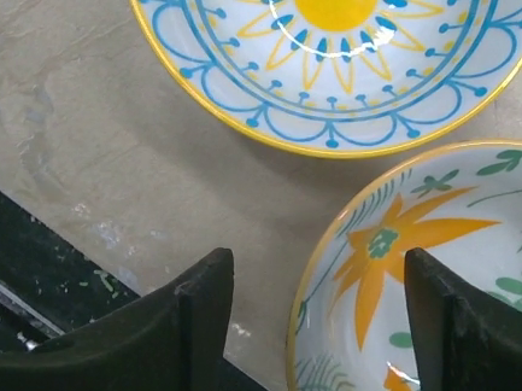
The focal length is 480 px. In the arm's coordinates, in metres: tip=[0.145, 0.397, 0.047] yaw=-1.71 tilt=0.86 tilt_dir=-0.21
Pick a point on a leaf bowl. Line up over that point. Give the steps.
Leaf bowl: pixel (508, 263)
Where the gripper would land: (319, 259)
Gap right in the picture ≈ 0.074 m
Gap up in the picture ≈ -0.008 m
Picture right, in the arm's axes = (cos(yaw), sin(yaw)) = (cos(-1.71), sin(-1.71)) = (-0.139, -0.990)
Picture up, in the arm's axes = (-sin(yaw), cos(yaw)) = (0.990, -0.139)
Move = gap right × picture right + gap up × picture up = 0.074 × (-0.139, -0.990) + (-0.008) × (0.990, -0.139) = (-0.018, -0.072) m
Goal = tip + move = (0.145, 0.397) + (-0.018, -0.072) = (0.127, 0.325) m
Length of the move = √((-0.018)² + (-0.072)²) = 0.074 m
Already lined up (within 0.02 m)? 0.074 ≥ 0.02, so no
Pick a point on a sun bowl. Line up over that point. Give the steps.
Sun bowl: pixel (339, 22)
Where the gripper would land: (319, 259)
Gap right in the picture ≈ 0.009 m
Gap up in the picture ≈ 0.081 m
Picture right, in the arm's axes = (cos(yaw), sin(yaw)) = (cos(-1.71), sin(-1.71)) = (-0.139, -0.990)
Picture up, in the arm's axes = (-sin(yaw), cos(yaw)) = (0.990, -0.139)
Move = gap right × picture right + gap up × picture up = 0.009 × (-0.139, -0.990) + 0.081 × (0.990, -0.139) = (0.079, -0.020) m
Goal = tip + move = (0.145, 0.397) + (0.079, -0.020) = (0.224, 0.377) m
Length of the move = √(0.079² + (-0.020)²) = 0.081 m
Already lined up (within 0.02 m)? 0.081 ≥ 0.02, so no
